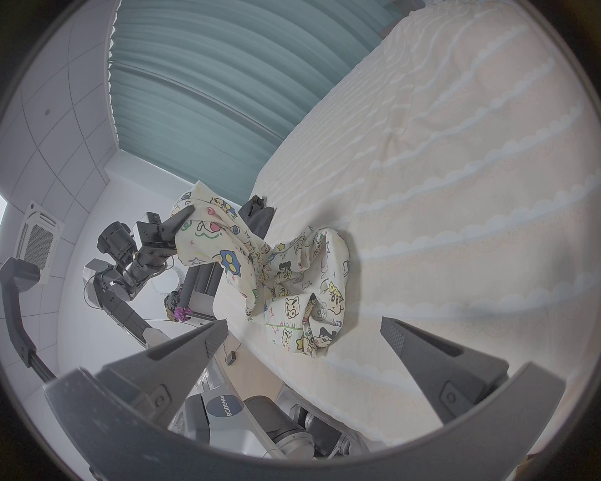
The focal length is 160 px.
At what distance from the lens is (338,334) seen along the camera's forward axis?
0.685ft

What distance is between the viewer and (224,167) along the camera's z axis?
2.04m

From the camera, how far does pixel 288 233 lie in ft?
1.53

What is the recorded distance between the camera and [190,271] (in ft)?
7.18

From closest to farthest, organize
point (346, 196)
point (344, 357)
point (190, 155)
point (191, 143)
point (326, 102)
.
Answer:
1. point (344, 357)
2. point (346, 196)
3. point (326, 102)
4. point (191, 143)
5. point (190, 155)

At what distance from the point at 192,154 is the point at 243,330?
7.843ft

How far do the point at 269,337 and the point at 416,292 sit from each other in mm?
299

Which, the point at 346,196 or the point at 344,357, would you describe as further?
the point at 346,196

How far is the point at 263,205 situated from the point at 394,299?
2.680 feet

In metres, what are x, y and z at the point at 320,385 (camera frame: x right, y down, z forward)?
(0.030, 0.215, 0.191)

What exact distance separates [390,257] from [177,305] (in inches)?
106.88

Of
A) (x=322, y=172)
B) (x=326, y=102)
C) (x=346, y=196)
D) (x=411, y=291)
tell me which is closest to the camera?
(x=411, y=291)

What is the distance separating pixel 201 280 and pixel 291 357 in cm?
253.5

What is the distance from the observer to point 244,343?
1.500 feet

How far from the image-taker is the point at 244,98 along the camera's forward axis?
117.8cm

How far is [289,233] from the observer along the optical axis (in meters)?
0.46

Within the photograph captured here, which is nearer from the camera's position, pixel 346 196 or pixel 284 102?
pixel 346 196

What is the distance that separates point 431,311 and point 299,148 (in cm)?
87.1

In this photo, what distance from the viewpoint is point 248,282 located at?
262 mm

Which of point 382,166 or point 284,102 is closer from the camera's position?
point 382,166

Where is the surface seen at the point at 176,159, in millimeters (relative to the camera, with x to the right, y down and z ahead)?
(-1853, -1210, 1920)

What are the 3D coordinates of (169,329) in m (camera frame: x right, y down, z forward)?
(-2.068, 1.415, 1.945)

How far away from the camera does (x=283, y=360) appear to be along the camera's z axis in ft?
0.91
